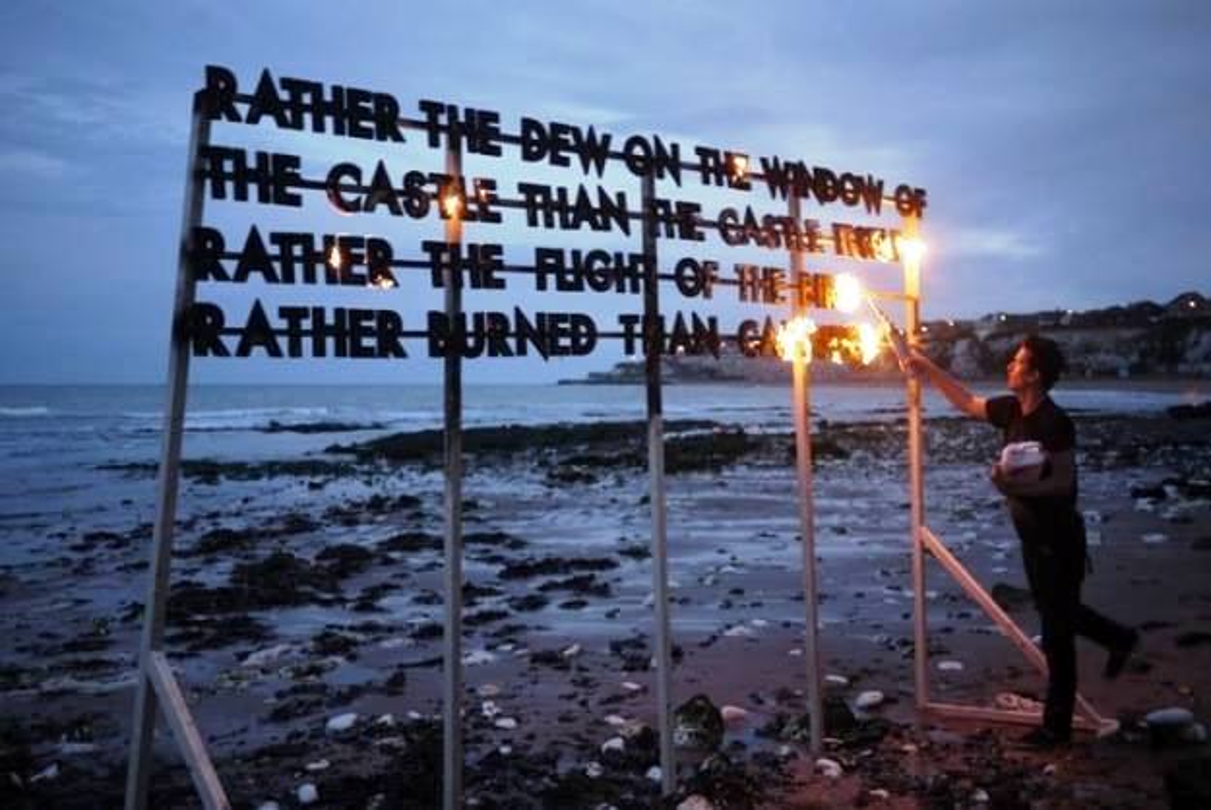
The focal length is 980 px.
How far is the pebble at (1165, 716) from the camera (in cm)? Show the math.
Endpoints: (1143, 720), (1193, 715)
Physical size ~ 30.8 cm
Size in pixels = sqrt((1193 - 1143)**2 + (720 - 715)**2) = 50 px
Distance = focal length * physical size / size in pixels = 980 * 30.8 / 50 = 603.7 cm
